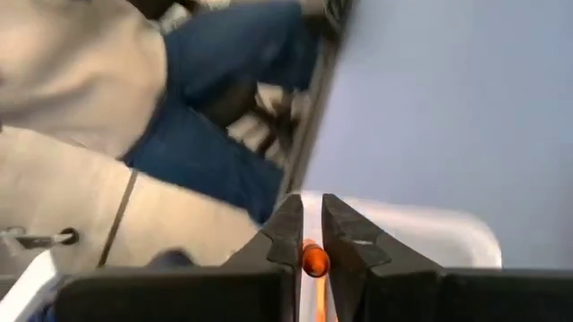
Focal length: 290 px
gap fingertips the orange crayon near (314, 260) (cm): 3.1
